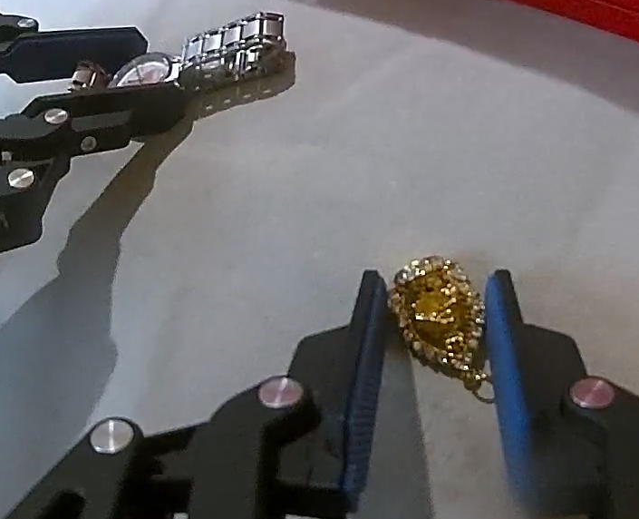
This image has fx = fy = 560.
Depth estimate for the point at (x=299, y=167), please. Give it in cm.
About 15.7 cm
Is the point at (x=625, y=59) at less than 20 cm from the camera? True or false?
True
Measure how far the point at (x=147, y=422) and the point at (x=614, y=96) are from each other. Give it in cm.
About 15.6 cm
